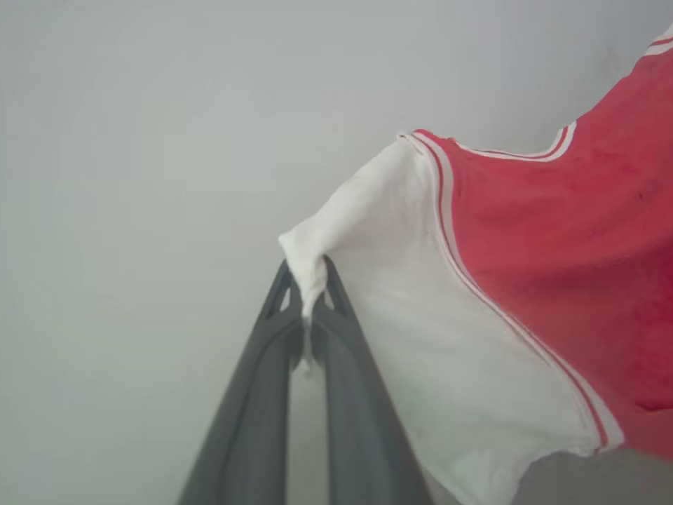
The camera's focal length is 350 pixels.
### Depth-wise, pixel x=164, y=405 or pixel x=9, y=48: which comes first?
pixel x=9, y=48

### Is the pale wall at x=83, y=141 out past 0.86m from the camera? Reply YES or NO.
NO.

### Say the depth of pixel x=43, y=163. In m, please.
0.359

### Find the real distance, not the image one, between the pale wall at x=83, y=141 and pixel x=205, y=359. In m, please.
0.324

### I need to know: is pixel x=205, y=359 nearer the camera than pixel x=110, y=254 is? Reply YES or NO.
NO.

